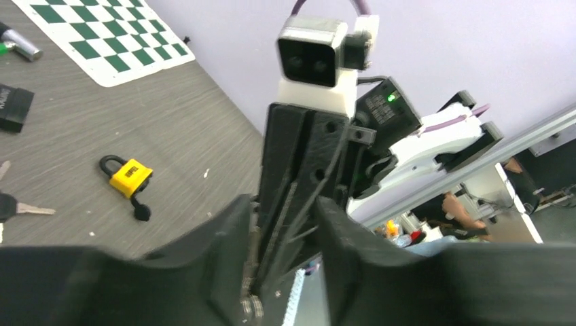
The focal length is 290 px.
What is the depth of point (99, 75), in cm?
49.2
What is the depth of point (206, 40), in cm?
78.5
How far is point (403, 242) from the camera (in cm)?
101.4
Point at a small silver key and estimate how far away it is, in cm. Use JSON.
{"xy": [24, 208], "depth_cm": 30.6}
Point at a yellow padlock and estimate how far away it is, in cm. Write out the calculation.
Location: (130, 176)
Edge pixels: (120, 192), (151, 169)
Span in the image = √((151 - 120)² + (192 - 169)²) = 39 px
Real span ≈ 5.1 cm
Distance = focal length × real span / span in the image = 290 × 5.1 / 39 = 37.9 cm
